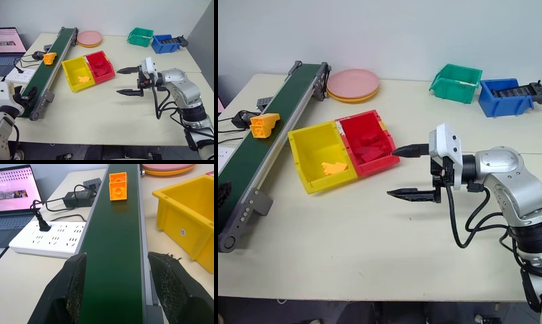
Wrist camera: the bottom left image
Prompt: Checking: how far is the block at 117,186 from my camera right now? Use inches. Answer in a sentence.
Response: The block at 117,186 appears at a camera distance of 9.5 inches.

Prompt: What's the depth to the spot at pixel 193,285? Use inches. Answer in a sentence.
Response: The estimated depth of the spot at pixel 193,285 from the camera is 2.4 inches.

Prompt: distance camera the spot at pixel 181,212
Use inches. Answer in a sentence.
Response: The estimated depth of the spot at pixel 181,212 from the camera is 7.9 inches.

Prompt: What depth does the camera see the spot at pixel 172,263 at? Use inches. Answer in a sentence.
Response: The camera is separated from the spot at pixel 172,263 by 2.9 inches.

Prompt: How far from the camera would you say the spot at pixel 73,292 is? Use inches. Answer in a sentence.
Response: The spot at pixel 73,292 is at a depth of 2.6 inches.

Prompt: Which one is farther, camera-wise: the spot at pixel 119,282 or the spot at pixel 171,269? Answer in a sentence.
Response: Comparing how far the spot at pixel 119,282 and the spot at pixel 171,269 are from the camera, the farther is the spot at pixel 119,282.

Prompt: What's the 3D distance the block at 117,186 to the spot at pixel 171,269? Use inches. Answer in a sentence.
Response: The straight-line distance between the block at 117,186 and the spot at pixel 171,269 is 8.2 inches.

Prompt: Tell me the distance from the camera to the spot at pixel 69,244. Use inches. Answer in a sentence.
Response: The spot at pixel 69,244 has a depth from the camera of 10.5 inches.

